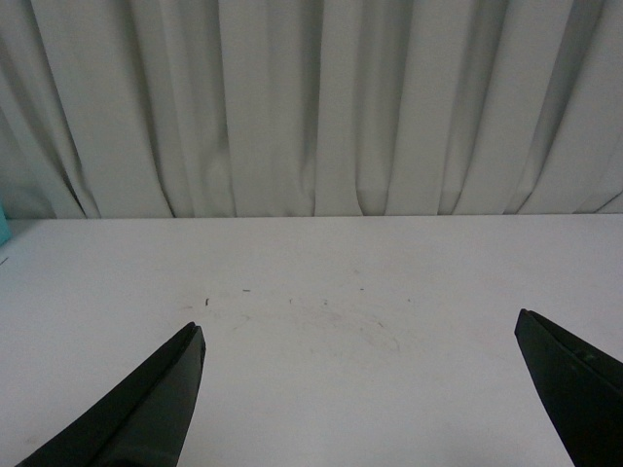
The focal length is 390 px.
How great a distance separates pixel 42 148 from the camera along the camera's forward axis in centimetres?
57.6

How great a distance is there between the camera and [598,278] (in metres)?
0.556

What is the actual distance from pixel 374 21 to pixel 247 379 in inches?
18.29

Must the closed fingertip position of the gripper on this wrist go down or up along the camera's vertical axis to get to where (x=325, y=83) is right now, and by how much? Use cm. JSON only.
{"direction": "up", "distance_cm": 23.3}

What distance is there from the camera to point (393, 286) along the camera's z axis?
53.6 centimetres

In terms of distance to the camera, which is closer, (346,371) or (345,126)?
(346,371)

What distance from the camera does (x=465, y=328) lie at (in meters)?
0.462

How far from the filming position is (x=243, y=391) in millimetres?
385

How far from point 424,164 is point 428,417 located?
1.207 feet

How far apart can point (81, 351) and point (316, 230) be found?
39.0 centimetres

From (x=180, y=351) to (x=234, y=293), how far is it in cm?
44.6

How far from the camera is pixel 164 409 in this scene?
80 millimetres

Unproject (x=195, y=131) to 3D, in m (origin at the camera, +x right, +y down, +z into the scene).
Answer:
(-0.172, -0.157, 0.570)

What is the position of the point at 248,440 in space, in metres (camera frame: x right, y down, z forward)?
(-0.056, 0.179, 0.341)

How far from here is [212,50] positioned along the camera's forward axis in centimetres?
51.8

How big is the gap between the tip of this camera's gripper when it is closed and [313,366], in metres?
0.332

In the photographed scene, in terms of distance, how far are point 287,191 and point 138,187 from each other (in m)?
0.239

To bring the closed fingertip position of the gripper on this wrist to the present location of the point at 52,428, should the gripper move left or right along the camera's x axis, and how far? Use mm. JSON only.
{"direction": "left", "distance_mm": 246}

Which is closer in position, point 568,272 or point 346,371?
point 346,371

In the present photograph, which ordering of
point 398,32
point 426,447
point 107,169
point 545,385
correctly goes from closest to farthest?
point 545,385 < point 426,447 < point 398,32 < point 107,169

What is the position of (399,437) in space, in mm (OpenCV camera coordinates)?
(78, 177, 342)

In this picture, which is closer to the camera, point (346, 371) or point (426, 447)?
point (426, 447)

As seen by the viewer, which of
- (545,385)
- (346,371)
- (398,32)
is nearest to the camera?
(545,385)

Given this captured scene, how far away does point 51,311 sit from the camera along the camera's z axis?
19.48 inches

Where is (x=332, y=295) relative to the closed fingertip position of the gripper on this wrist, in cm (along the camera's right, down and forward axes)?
(2.0, 5.4, 41.9)

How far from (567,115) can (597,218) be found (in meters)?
0.262

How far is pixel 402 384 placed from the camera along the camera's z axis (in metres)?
0.391
